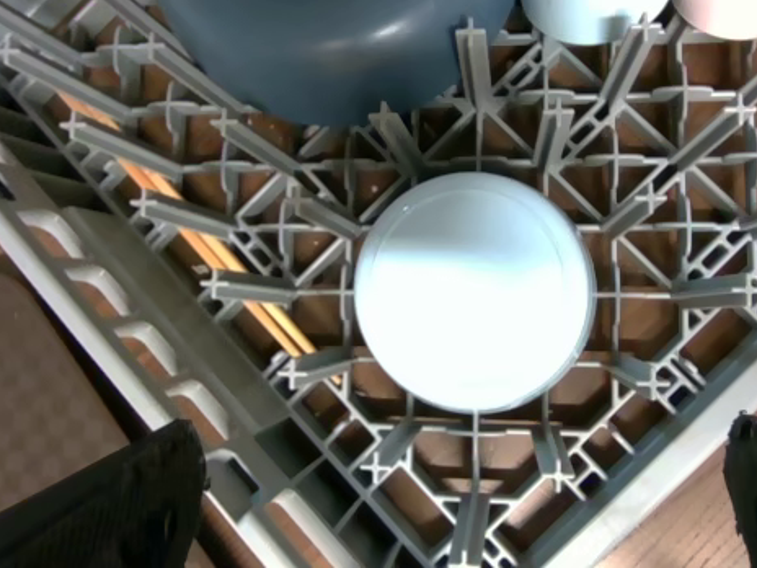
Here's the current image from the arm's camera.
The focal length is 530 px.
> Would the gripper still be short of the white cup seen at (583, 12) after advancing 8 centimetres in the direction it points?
yes
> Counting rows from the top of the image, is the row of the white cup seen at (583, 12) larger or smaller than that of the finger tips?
smaller
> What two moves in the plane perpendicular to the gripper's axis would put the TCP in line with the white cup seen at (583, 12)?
right 6.0 centimetres; up 7.9 centimetres
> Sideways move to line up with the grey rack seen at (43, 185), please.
left 22.9 centimetres
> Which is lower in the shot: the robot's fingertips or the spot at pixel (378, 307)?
the robot's fingertips
